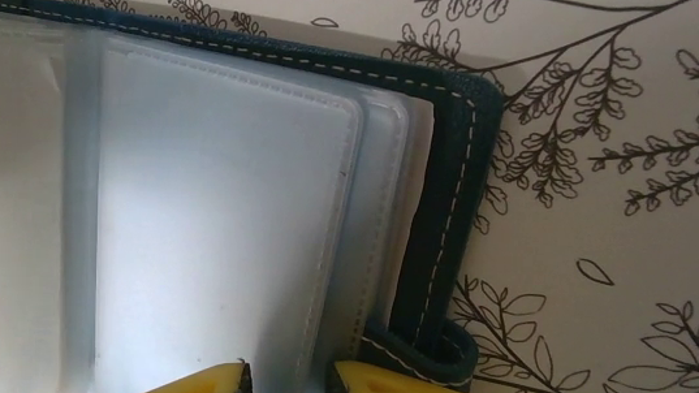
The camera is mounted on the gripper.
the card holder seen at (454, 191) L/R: right
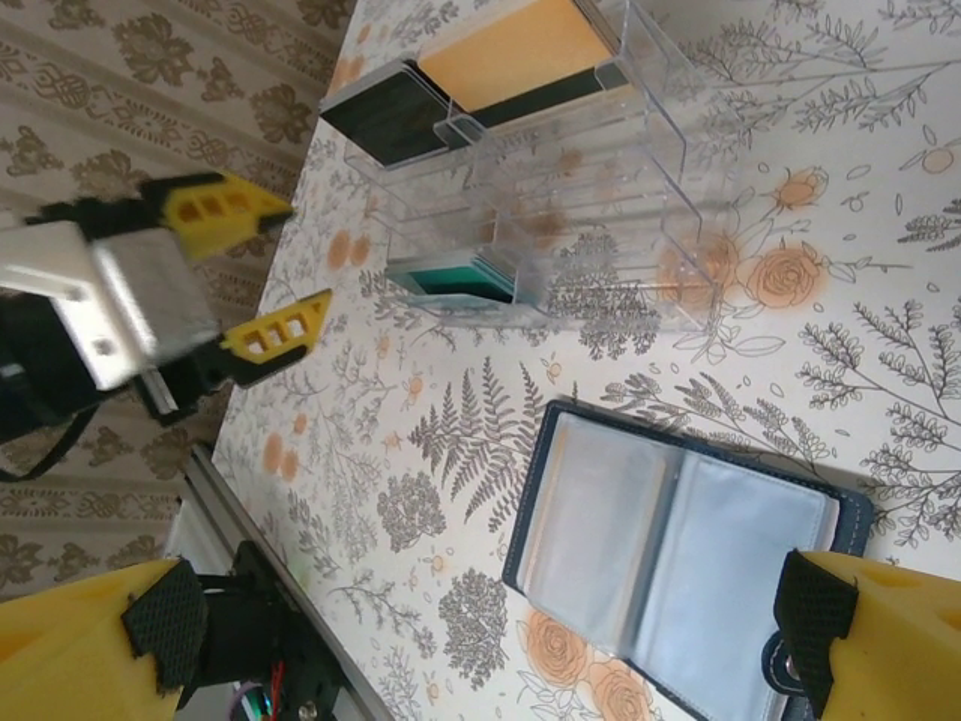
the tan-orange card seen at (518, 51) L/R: right
